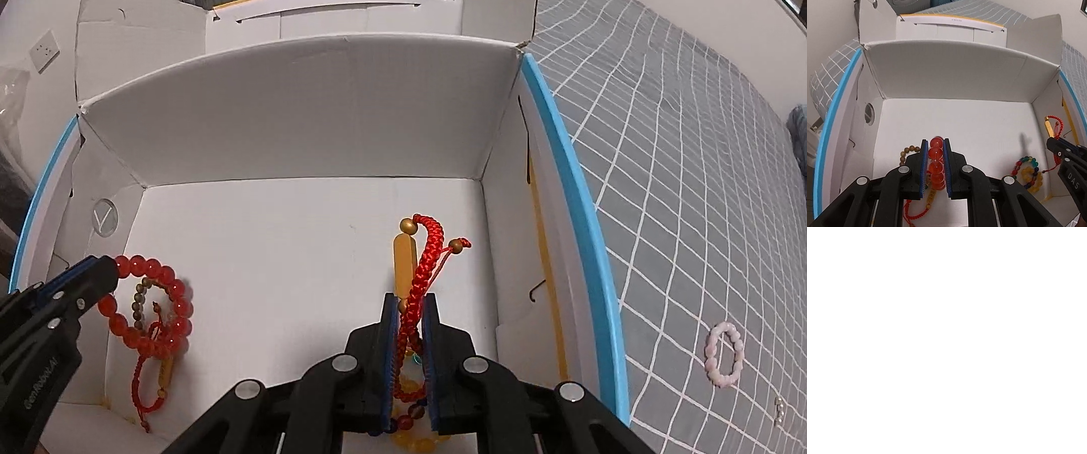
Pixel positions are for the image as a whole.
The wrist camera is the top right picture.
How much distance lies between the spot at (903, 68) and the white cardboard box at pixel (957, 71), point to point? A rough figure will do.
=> roughly 80 mm
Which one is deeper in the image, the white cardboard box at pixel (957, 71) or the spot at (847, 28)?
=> the spot at (847, 28)
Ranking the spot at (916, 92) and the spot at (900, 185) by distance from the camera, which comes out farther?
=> the spot at (916, 92)
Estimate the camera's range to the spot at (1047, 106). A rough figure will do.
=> roughly 222 mm
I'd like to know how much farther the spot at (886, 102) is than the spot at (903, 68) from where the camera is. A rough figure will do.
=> roughly 52 mm
